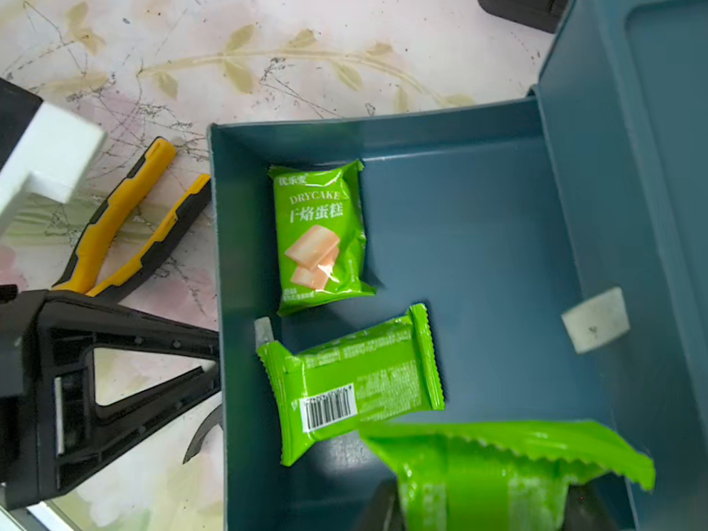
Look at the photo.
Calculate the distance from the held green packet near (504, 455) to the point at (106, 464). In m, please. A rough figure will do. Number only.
0.19
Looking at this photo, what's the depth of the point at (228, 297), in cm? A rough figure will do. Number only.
24
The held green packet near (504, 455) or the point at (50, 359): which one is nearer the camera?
held green packet near (504, 455)
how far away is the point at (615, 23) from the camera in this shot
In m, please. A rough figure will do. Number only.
0.12
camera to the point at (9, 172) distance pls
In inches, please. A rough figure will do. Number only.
8
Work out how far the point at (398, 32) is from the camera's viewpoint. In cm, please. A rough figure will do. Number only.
36
